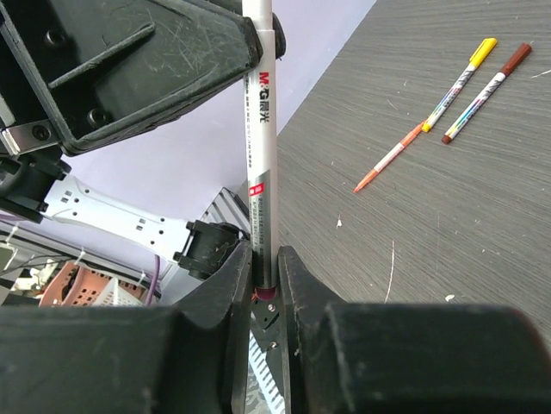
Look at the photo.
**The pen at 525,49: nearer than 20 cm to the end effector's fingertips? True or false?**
false

